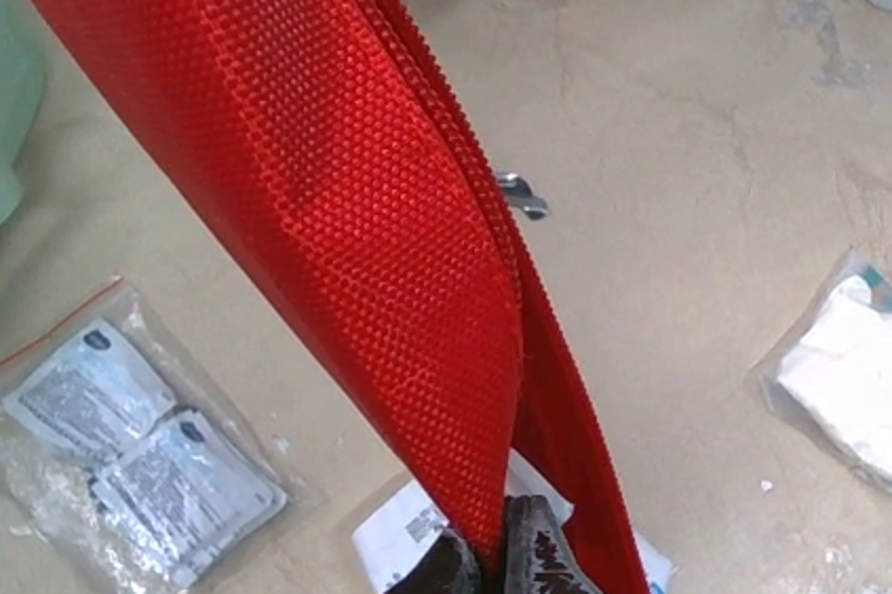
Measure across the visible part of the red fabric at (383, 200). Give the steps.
Physical size ≈ 3.0 cm
Edges: (265, 290), (470, 135)
Size in the image = √((470 - 265)² + (290 - 135)²) = 257 px
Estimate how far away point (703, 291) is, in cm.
42.7
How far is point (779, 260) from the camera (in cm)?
44.1
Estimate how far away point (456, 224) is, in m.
0.107
